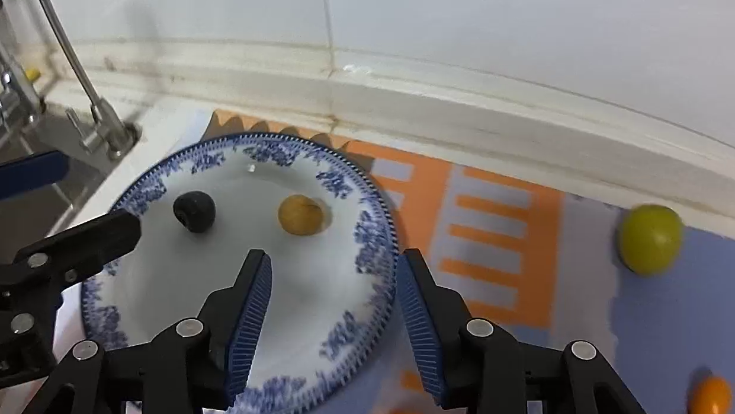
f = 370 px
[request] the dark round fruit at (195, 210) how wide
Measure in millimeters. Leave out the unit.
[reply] 30
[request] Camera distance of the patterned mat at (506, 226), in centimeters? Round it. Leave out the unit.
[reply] 22
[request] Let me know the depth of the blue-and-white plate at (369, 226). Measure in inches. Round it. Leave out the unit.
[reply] 9
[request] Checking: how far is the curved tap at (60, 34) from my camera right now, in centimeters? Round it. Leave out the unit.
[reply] 24
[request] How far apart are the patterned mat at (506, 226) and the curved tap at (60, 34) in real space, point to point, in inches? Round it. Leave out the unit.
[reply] 15
